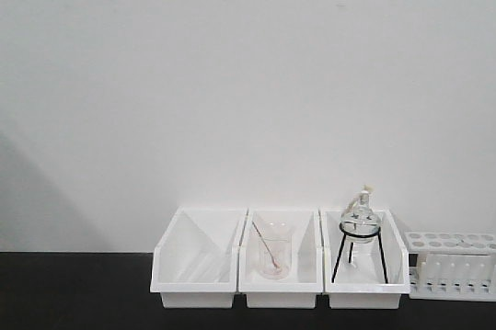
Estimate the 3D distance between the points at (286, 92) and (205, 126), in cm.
17.9
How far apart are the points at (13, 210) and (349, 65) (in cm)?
79.3
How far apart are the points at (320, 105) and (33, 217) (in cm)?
68.5
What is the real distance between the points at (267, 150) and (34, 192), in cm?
52.2
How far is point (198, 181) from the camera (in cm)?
98.1
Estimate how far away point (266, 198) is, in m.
0.998
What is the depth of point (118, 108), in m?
0.925
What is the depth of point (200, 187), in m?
0.986
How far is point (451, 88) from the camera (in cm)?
90.3
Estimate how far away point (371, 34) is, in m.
0.860
